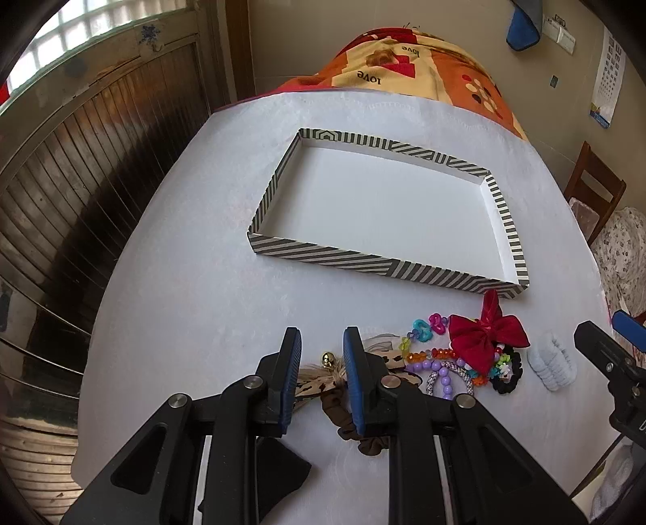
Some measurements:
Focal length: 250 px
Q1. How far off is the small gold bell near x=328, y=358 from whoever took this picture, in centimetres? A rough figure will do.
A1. Looks like 20 centimetres.

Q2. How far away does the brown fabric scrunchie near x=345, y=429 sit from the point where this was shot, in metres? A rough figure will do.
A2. That's 0.16 metres.

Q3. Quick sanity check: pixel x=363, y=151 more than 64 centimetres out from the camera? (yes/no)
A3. No

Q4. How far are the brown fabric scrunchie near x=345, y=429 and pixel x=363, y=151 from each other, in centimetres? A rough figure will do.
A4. 38 centimetres or so.

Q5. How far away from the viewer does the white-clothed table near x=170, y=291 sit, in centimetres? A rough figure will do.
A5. Roughly 24 centimetres.

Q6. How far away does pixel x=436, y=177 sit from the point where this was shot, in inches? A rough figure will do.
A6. The depth is 14 inches.

